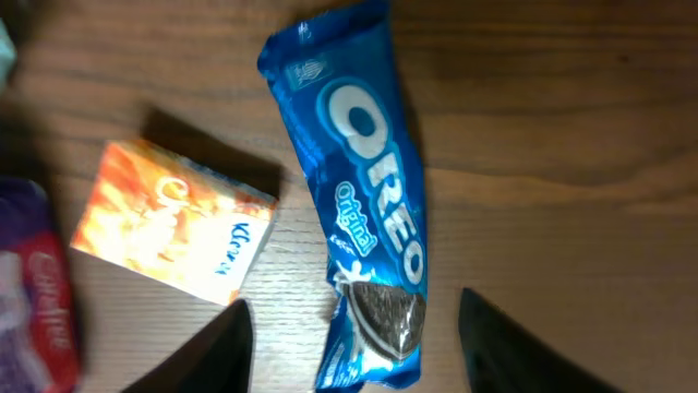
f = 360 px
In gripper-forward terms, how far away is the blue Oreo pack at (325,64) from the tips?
Something like 2.8 in.

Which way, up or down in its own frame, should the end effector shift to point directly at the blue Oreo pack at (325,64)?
It's up in the gripper's frame.

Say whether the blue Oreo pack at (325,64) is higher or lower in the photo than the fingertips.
In the photo, the blue Oreo pack at (325,64) appears higher than the fingertips.

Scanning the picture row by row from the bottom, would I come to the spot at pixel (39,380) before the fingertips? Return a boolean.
True.

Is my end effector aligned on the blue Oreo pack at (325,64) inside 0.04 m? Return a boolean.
false

